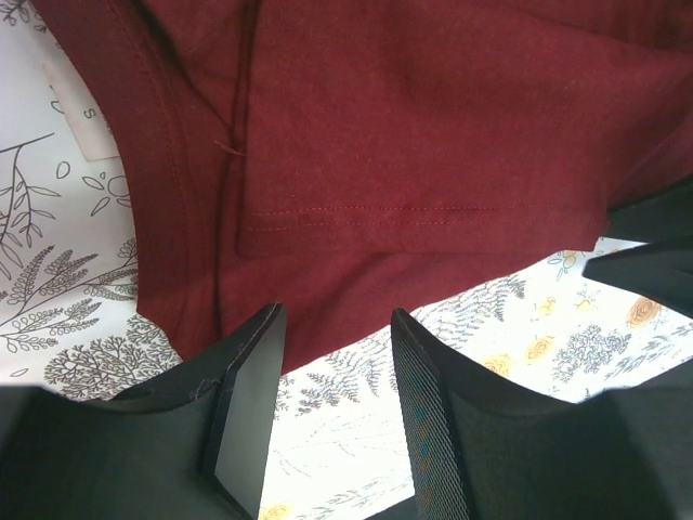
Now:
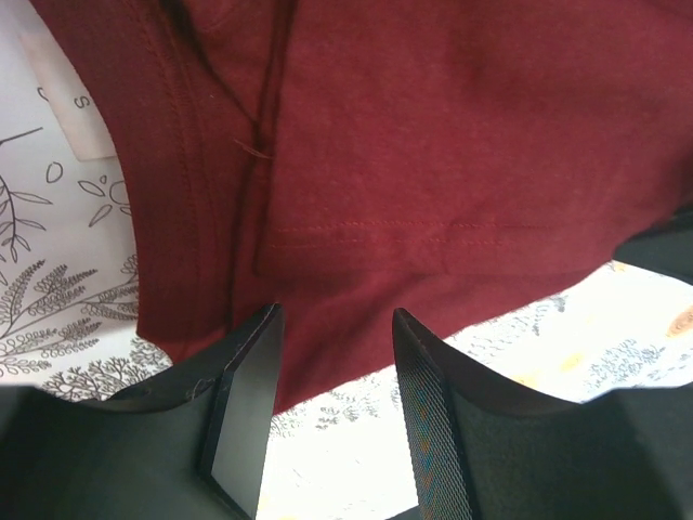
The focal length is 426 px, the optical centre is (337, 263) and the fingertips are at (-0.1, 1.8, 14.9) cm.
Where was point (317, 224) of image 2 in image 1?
[287, 209]
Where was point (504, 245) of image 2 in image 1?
[453, 226]
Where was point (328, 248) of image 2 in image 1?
[298, 231]
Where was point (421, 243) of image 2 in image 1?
[379, 225]
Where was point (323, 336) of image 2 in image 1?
[298, 313]
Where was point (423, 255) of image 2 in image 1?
[382, 236]
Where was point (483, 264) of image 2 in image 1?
[436, 243]
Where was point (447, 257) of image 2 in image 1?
[403, 237]
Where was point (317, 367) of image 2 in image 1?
[295, 343]
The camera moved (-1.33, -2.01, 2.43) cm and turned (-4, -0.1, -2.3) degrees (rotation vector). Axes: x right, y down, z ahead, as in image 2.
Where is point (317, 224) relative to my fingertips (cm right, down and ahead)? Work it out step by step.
In image 1: (287, 209)
Lens distortion: small
With the camera's turn undone = (287, 209) rotated by (4, 0.1, 2.3) degrees = (290, 177)
Shift in y = 177 − 224 = -47 px
Pixels from centre = 177 − 263 = -86 px
Depth = (focal length × move down − pixels from centre × move ahead) ÷ shift = (426 × (-2.01) − (-86) × 2.43) ÷ (-47) = (-856.26 − (-208.98)) ÷ (-47) = -647.28 ÷ (-47) = 13.8 cm
Right of the camera = (x − centre x) × depth ÷ focal length = (317 − 337) × 13.8 ÷ 426 = -0.6 cm
Down from the camera = (y − centre y) × depth ÷ focal length = (224 − 263) × 13.8 ÷ 426 = -1.3 cm
Offset = (right, down, depth) − fingertips = (-0.6, -1.3, 13.8) − (-0.1, 1.8, 14.9) = (-0.5, -3.1, -1.1) cm
If I closed now, would that point be between the fingertips? no
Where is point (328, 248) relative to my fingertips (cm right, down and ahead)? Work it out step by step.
In image 1: (298, 231)
Lens distortion: small
With the camera's turn undone = (298, 231) rotated by (4, 0.1, 2.3) degrees = (300, 199)
Shift in y = 199 − 248 = -49 px
Pixels from centre = 199 − 263 = -64 px
Depth = (focal length × move down − pixels from centre × move ahead) ÷ shift = (426 × (-2.01) − (-64) × 2.43) ÷ (-49) = (-856.26 − (-155.52)) ÷ (-49) = -700.74 ÷ (-49) = 14.3 cm
Right of the camera = (x − centre x) × depth ÷ focal length = (328 − 337) × 14.3 ÷ 426 = -0.3 cm
Down from the camera = (y − centre y) × depth ÷ focal length = (248 − 263) × 14.3 ÷ 426 = -0.5 cm
Offset = (right, down, depth) − fingertips = (-0.3, -0.5, 14.3) − (-0.1, 1.8, 14.9) = (-0.2, -2.3, -0.6) cm
If I closed now, would that point be between the fingertips? no
